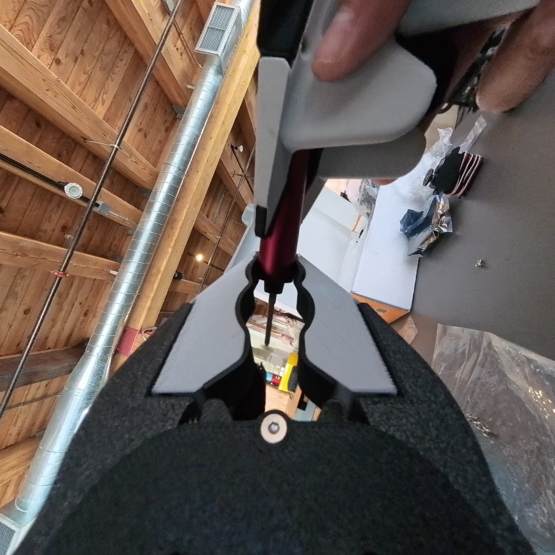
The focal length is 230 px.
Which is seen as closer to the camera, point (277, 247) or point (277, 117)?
point (277, 117)

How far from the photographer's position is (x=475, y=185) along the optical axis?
10.81 inches

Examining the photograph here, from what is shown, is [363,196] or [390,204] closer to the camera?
[390,204]

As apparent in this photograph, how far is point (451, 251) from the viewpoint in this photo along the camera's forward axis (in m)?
0.278

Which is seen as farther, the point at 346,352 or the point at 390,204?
the point at 390,204

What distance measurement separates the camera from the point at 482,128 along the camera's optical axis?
0.980 ft

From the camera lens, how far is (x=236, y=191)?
4.815 m

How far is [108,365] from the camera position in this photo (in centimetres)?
258.8

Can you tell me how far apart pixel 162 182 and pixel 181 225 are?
57.0 centimetres

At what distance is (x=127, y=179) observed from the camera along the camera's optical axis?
112.13 inches

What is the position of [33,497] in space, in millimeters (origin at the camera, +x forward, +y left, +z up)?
(2252, 2361, -2123)

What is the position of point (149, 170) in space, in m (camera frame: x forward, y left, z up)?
(2.752, 1.508, 1.259)

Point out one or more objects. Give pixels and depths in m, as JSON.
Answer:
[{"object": "plastic sheet", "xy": [495, 390], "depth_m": 0.161}]

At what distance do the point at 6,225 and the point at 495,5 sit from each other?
9.837 ft

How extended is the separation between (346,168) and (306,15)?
0.195 feet

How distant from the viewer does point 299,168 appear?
10.7 cm

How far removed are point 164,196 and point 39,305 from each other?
1.669 meters

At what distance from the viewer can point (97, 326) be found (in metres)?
2.491
